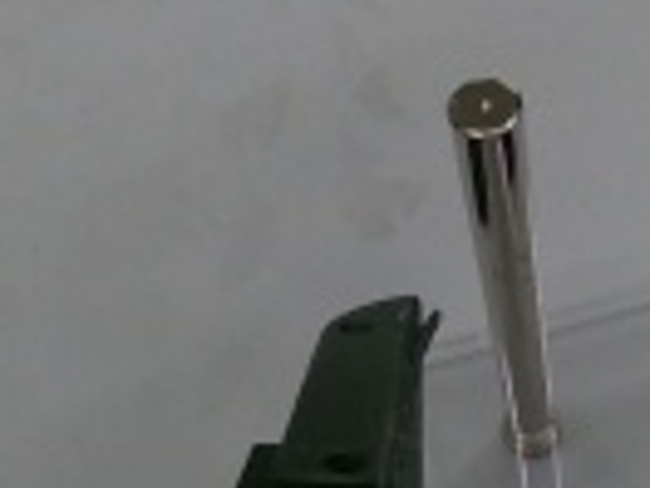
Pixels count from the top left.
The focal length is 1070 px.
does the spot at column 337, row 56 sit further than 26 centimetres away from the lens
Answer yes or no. No.
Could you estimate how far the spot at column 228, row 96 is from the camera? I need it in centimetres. About 18.6 centimetres.
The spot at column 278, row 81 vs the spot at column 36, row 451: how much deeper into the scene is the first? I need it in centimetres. About 2.8 centimetres.
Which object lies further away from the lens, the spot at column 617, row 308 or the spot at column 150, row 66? The spot at column 150, row 66.
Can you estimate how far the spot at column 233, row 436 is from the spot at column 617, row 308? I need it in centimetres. About 5.8 centimetres.
